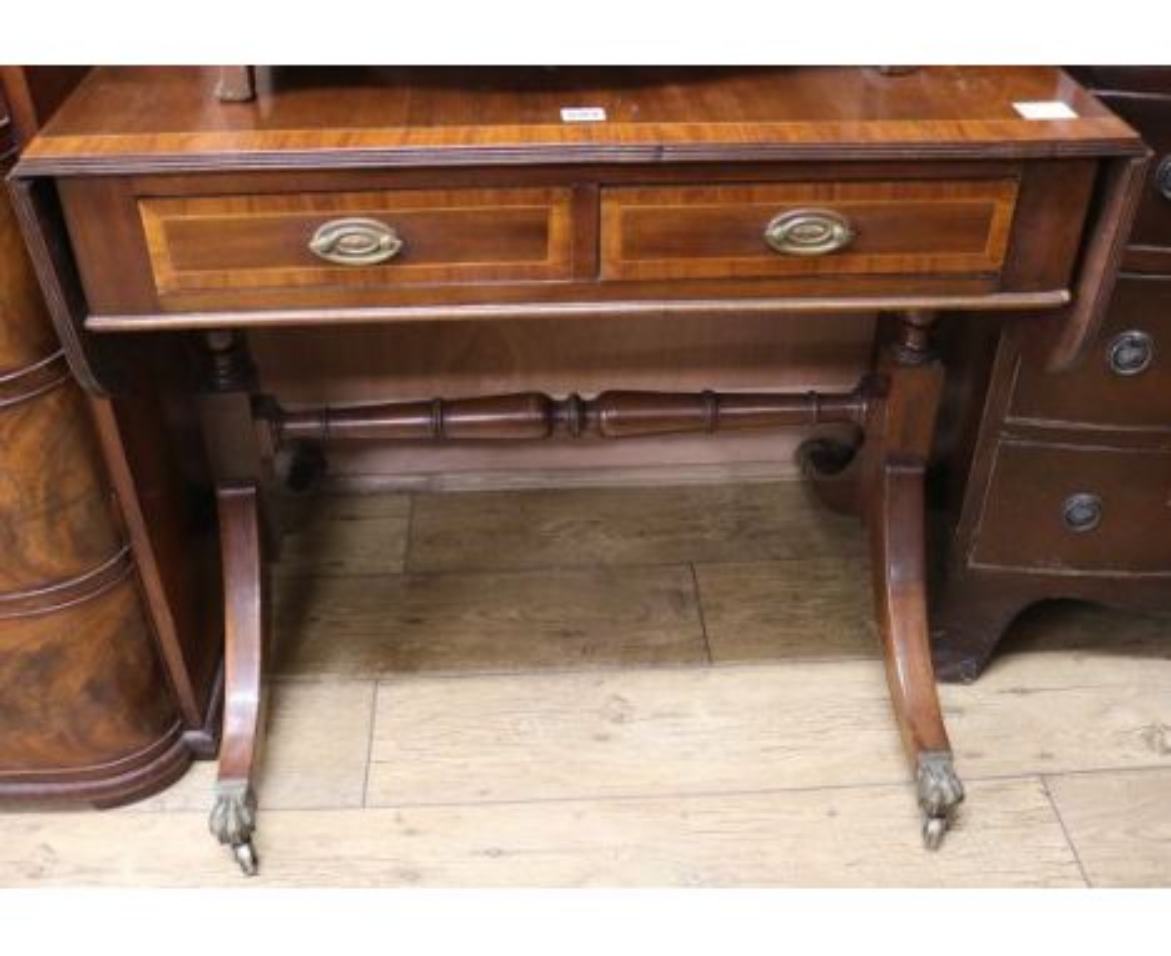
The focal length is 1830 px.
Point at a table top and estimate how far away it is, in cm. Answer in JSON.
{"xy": [554, 136], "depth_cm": 146.3}
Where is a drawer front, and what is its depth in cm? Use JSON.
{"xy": [359, 239], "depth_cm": 148.4}
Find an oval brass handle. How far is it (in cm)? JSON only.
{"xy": [356, 241], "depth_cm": 148.5}
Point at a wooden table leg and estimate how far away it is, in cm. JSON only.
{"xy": [907, 564], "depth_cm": 191.0}
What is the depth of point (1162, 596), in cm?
194.6
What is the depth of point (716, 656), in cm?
205.0
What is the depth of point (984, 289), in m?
1.552
